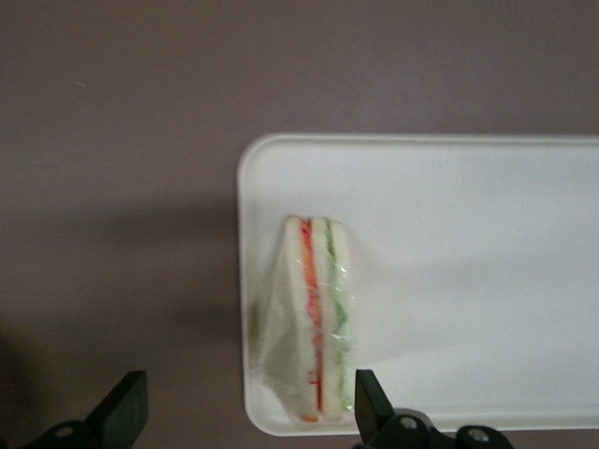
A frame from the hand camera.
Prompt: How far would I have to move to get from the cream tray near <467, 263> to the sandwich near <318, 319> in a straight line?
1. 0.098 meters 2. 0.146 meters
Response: 2

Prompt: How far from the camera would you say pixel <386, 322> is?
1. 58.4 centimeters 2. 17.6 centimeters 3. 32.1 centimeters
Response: 3

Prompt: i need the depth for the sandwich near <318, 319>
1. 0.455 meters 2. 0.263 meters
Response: 2

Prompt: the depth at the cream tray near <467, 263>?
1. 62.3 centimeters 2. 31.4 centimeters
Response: 2

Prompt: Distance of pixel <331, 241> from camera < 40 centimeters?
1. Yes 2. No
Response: 1

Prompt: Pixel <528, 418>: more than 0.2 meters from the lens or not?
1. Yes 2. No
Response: 1

